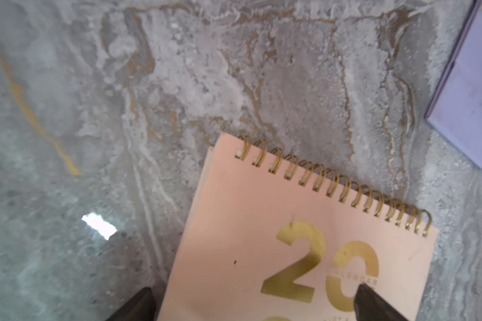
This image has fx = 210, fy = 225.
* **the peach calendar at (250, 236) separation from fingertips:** 0.026 metres
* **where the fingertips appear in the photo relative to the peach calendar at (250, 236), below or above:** below
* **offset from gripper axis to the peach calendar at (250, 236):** left: 0.002 metres, up: 0.023 metres
